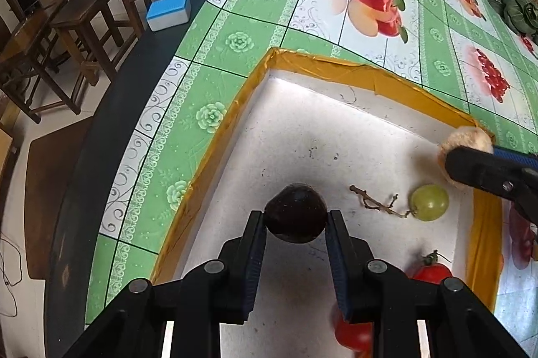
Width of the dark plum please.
3 cm
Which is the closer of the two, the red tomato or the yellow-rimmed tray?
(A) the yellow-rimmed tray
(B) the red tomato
(B)
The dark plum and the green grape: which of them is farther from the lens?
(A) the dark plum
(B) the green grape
(B)
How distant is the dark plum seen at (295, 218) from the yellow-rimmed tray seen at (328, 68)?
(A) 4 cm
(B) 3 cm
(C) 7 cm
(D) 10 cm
(D)
